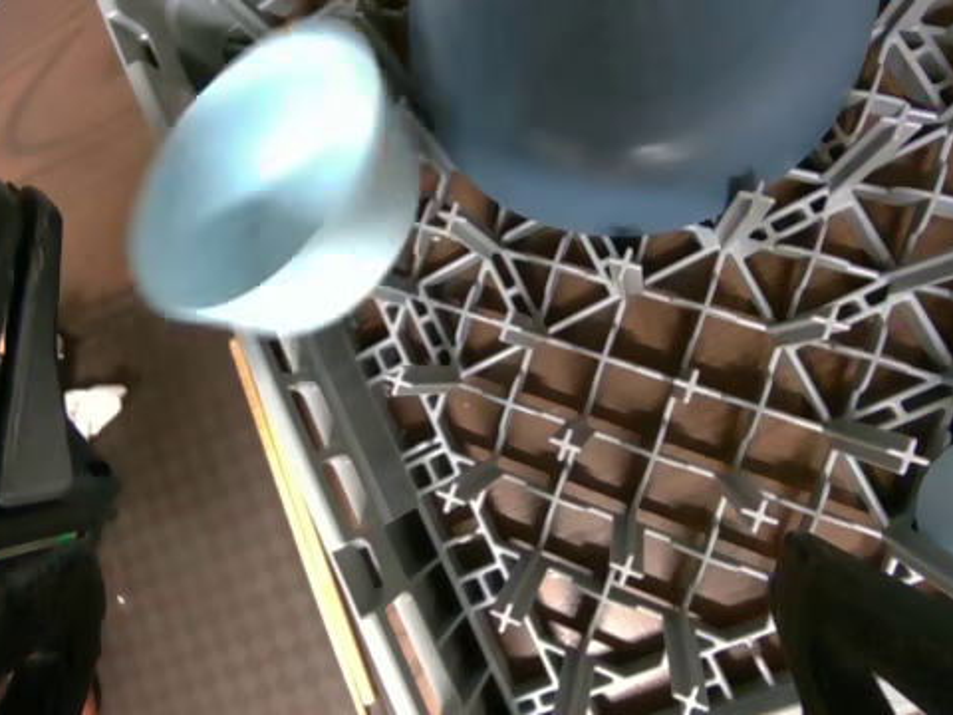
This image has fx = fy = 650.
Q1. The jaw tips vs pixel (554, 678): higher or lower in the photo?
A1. higher

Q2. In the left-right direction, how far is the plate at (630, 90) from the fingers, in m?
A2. right by 0.070

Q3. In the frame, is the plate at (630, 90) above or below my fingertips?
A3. above

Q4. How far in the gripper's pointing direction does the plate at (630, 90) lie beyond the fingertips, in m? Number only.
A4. 0.197

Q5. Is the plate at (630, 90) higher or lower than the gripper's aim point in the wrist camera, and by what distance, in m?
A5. up by 0.061

